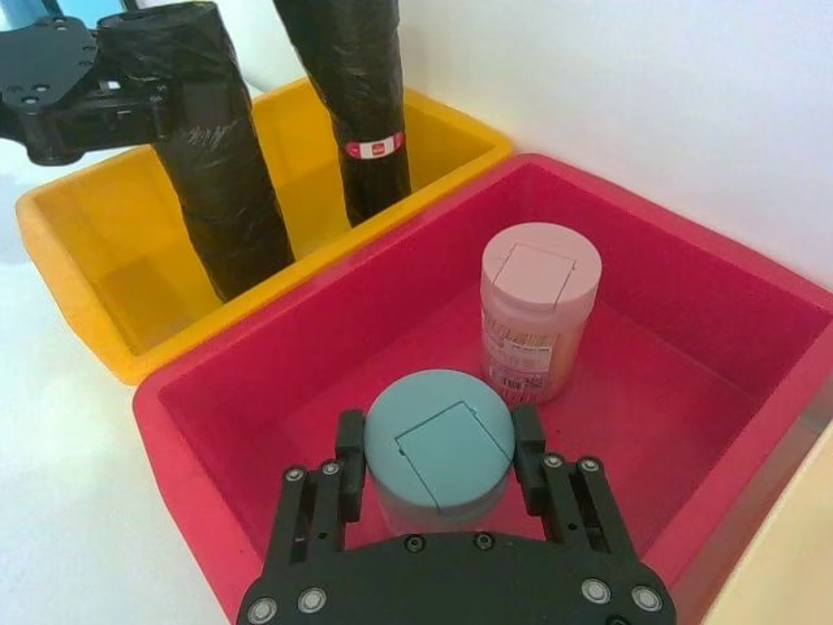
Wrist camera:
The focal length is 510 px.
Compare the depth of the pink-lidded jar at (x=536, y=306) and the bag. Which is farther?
the bag
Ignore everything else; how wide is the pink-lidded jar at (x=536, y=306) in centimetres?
4.6 cm
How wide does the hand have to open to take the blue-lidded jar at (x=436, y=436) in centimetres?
4.5 cm
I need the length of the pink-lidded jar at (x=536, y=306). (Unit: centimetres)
8.8 cm
